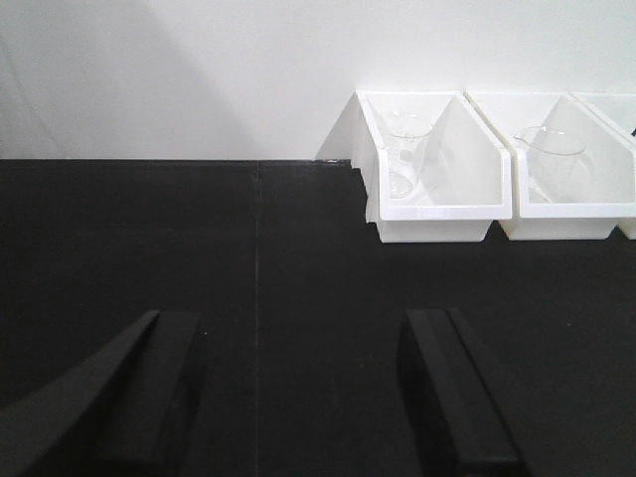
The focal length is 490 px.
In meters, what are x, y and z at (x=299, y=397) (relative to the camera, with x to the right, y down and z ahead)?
(-0.006, 0.155, 0.421)

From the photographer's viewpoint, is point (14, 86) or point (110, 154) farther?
point (110, 154)

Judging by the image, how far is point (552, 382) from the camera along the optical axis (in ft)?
1.471

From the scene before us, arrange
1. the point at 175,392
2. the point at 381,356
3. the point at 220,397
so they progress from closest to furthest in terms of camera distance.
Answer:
the point at 175,392, the point at 220,397, the point at 381,356

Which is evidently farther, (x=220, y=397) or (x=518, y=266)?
(x=518, y=266)

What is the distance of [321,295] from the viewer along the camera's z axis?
20.44 inches

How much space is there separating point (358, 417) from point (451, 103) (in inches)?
18.10

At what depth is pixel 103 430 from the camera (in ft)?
0.248

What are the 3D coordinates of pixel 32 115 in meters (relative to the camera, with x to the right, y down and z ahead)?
(-0.372, -0.137, 0.671)

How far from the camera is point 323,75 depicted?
67.1 cm

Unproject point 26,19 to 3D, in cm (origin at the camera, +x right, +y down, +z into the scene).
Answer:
(-34.0, -23.9, 59.9)

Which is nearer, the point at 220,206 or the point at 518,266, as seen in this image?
the point at 518,266

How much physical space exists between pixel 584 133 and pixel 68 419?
2.365 ft

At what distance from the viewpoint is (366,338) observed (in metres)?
0.477

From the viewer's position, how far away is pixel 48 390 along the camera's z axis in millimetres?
80

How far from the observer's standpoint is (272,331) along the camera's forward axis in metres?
0.478

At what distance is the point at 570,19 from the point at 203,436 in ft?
2.191

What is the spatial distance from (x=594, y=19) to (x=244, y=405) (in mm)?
654

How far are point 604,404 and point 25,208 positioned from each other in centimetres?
66.4

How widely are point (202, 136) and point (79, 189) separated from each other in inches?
7.03

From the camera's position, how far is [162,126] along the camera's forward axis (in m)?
0.697

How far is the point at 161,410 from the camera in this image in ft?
0.262

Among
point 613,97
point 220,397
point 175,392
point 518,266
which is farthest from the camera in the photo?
point 613,97
